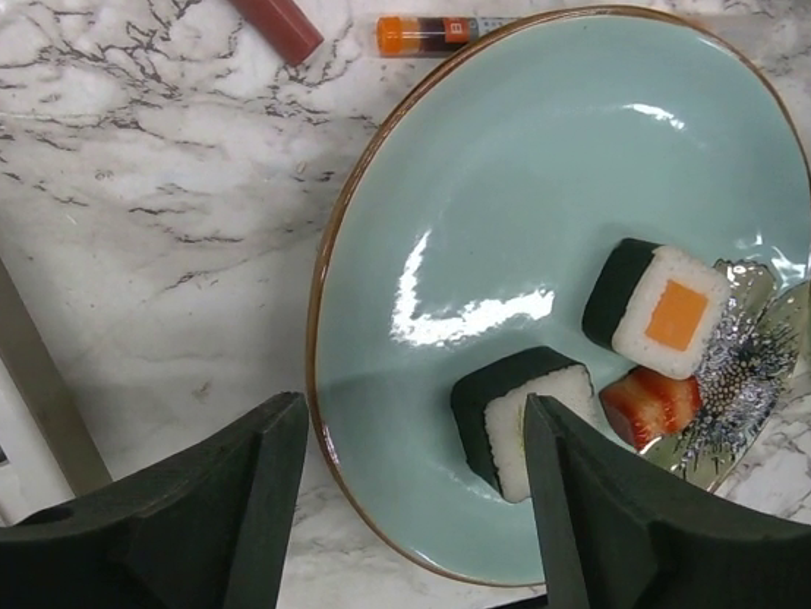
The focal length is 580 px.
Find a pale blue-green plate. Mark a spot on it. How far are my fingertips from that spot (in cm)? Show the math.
Where the fingertips would meet: pixel (413, 408), depth ~ 14.9 cm
Pale blue-green plate: pixel (586, 129), depth ~ 19.3 cm
Ahead = object depth - fingertip depth = 19.3 - 14.9 = 4.4 cm
Right of the fingertips ~ 5.6 cm
Down from the fingertips ~ -8.8 cm
Distance = sqrt(ahead**2 + right**2 + down**2) = sqrt(4.4**2 + 5.6**2 + (-8.8)**2) = 11.3 cm
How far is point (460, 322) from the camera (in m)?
0.200
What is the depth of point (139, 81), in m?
0.148
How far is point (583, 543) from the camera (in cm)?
9.0
